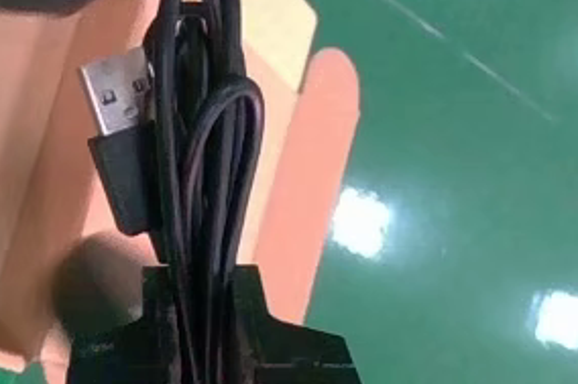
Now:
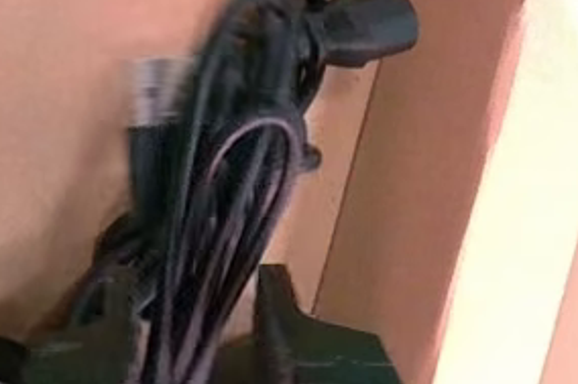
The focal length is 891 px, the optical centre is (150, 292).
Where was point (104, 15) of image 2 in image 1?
out of view
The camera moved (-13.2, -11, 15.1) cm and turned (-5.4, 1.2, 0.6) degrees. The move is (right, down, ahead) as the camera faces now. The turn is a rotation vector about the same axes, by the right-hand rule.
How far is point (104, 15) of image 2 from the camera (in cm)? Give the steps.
Match in image 1: out of view, so can't triangulate
Depth ≈ 24.6 cm
